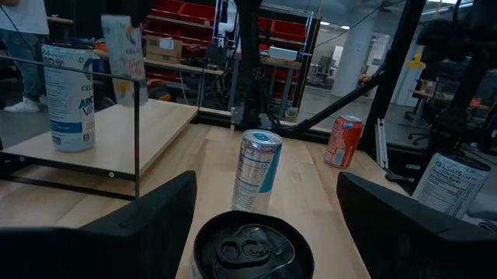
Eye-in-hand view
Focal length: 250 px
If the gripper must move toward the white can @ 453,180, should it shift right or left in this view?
right
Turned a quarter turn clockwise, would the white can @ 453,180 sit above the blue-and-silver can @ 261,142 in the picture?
no
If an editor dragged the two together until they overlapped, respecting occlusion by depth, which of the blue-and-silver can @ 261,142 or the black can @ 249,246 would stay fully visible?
the black can
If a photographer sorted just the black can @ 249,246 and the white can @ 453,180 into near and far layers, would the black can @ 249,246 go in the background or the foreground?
the foreground
